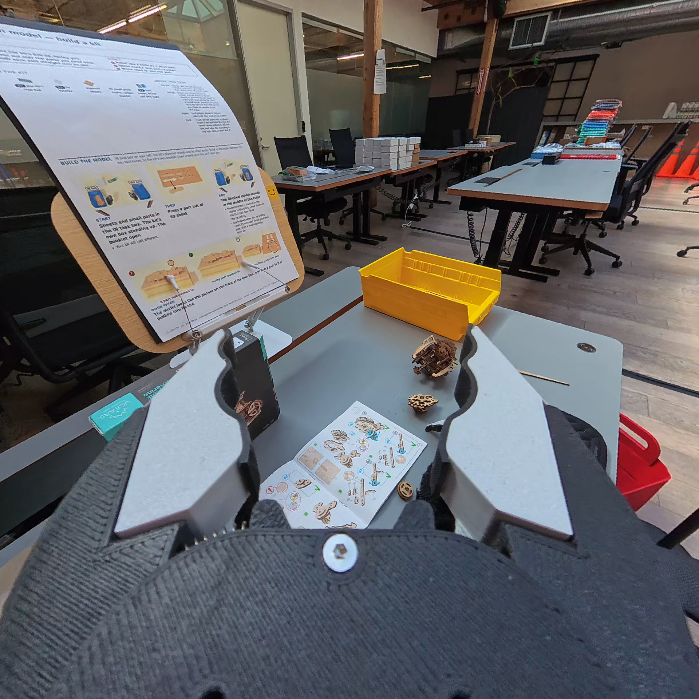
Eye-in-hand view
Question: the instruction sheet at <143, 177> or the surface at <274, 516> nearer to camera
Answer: the surface at <274, 516>

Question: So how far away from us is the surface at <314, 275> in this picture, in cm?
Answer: It's about 277.8cm away.

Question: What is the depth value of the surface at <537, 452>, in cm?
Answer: Depth: 7.1cm.

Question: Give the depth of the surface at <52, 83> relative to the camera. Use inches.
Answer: Its depth is about 14.0in.

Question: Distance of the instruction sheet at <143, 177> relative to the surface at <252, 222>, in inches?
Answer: Just about 6.4in.

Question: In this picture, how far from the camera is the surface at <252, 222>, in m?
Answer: Estimated at 0.526m.

